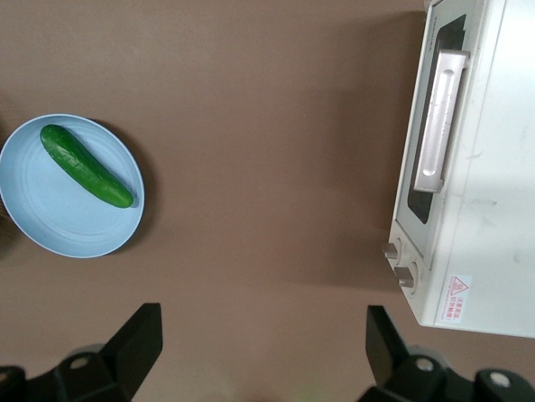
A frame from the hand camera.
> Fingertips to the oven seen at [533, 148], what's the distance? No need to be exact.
I estimate 29 cm.
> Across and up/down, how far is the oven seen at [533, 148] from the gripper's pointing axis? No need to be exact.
The alignment correction needed for the oven seen at [533, 148] in the tool frame is 23 cm to the right and 7 cm up.
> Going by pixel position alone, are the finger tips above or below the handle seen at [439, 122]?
The finger tips appear below the handle seen at [439, 122] in the picture.
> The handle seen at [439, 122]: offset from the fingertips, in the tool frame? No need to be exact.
It's 15 cm to the right, 9 cm up and 18 cm forward.
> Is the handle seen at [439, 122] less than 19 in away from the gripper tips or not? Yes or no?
Yes
